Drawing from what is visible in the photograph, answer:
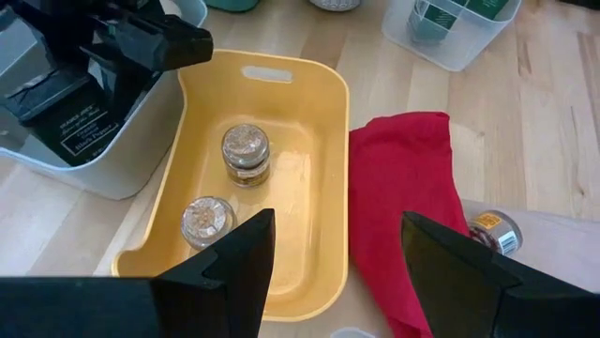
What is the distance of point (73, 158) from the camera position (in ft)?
0.831

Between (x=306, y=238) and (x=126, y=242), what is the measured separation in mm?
158

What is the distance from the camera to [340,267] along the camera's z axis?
19.4 cm

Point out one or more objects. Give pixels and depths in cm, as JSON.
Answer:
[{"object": "yellow tray", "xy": [323, 103], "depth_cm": 28.5}]

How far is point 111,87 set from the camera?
0.765 feet

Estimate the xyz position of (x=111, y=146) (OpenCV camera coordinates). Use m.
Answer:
(-0.134, -0.018, 0.211)

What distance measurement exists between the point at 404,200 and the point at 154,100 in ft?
0.723

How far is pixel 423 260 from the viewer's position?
0.087 m

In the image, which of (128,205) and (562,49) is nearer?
(128,205)

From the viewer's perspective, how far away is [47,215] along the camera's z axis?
10.50 inches

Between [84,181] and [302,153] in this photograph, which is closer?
[84,181]

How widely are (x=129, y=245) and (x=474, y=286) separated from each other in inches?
10.88

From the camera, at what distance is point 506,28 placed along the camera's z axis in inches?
17.18

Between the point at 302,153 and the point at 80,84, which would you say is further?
the point at 302,153

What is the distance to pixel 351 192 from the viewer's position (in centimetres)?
25.9

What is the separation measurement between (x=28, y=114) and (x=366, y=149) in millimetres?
262

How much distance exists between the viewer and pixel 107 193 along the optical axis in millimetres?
256

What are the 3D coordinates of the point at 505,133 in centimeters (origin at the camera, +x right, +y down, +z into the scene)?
(23.8, -4.5, 35.3)
